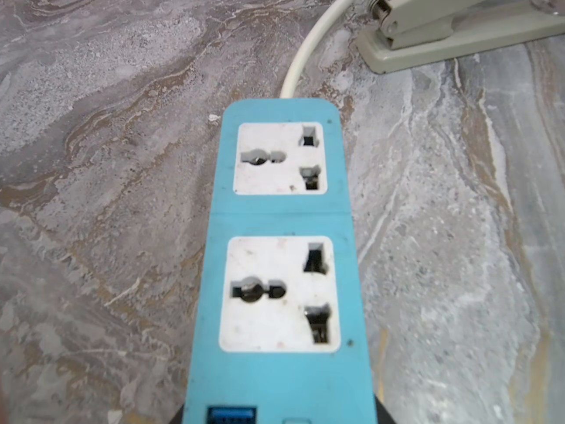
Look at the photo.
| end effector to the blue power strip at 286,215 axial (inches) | 1.0 |
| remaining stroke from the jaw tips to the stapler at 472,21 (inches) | 5.9 |
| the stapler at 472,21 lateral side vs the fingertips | right |
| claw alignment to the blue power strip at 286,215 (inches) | right 0.1 and up 2.0 |
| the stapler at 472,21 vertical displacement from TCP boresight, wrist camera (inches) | up 4.6 |
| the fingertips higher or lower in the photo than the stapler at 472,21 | lower |
